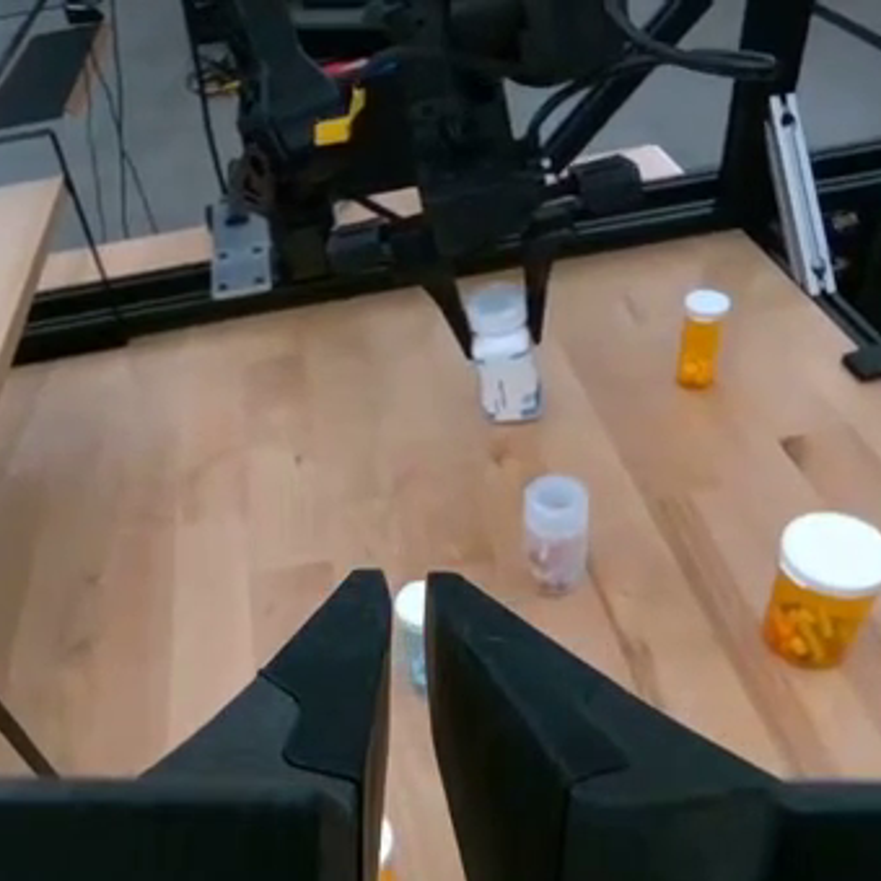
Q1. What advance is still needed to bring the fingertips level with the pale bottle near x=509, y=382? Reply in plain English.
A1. The pale bottle near x=509, y=382: 0.424 meters.

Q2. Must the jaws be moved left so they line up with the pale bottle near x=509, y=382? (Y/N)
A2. N

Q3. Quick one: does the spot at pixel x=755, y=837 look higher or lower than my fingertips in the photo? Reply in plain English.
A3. The spot at pixel x=755, y=837 is lower in the photo.

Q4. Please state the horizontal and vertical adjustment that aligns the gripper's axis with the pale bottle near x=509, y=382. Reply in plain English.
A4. Move 0.105 meters to the right and 0.070 meters down.

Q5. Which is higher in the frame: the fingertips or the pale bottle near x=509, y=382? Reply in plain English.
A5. In the frame, the pale bottle near x=509, y=382 appears higher than the fingertips.

